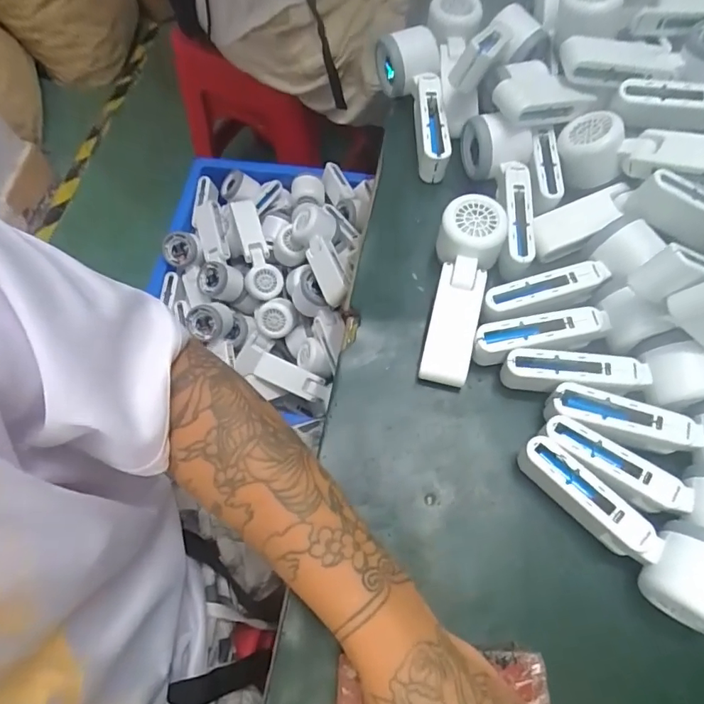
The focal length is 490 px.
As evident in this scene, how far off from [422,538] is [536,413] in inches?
5.47

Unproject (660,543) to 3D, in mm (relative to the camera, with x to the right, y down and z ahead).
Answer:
(213, 132, 324)

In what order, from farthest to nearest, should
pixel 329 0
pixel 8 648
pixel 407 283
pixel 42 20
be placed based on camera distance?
pixel 42 20
pixel 329 0
pixel 407 283
pixel 8 648

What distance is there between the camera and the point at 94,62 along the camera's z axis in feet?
5.363

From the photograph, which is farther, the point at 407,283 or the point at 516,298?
the point at 407,283

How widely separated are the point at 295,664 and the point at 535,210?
421mm

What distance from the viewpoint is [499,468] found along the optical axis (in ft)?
1.257

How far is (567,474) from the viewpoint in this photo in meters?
0.346

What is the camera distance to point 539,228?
0.449 m

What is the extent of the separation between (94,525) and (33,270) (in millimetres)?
145

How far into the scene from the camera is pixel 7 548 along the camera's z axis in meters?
0.238

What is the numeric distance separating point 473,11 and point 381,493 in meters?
0.514

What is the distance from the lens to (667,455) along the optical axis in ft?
1.223

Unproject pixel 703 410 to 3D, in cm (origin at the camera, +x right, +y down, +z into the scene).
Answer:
(26.9, 4.5, 35.7)

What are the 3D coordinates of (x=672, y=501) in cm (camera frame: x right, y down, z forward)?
(22.4, 10.5, 32.8)

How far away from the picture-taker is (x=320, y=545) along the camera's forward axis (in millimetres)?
289

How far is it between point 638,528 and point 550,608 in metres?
0.088

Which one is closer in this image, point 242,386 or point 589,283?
point 242,386

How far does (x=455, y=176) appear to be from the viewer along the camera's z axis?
1.631 ft

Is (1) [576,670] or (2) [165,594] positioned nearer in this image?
(1) [576,670]

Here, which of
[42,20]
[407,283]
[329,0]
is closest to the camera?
[407,283]

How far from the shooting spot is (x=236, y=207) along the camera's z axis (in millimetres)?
845

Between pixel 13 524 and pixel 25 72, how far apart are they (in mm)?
1732
